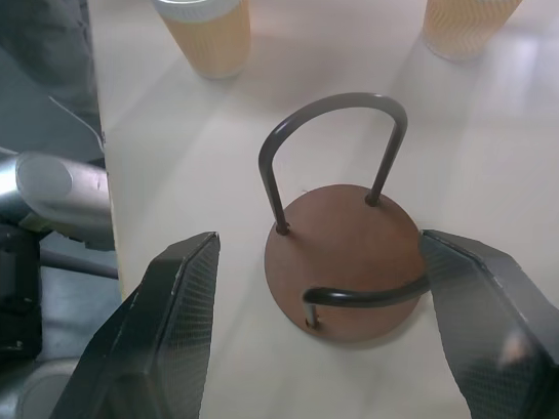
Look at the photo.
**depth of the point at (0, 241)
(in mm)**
I'd say 386 mm.

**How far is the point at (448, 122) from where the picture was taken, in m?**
Approximately 0.303 m.

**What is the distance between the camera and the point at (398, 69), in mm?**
Close to 322 mm.

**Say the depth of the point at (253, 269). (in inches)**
10.8 in, roughly.

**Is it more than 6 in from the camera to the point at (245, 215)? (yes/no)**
Yes.

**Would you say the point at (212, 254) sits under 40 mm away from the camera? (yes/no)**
No.

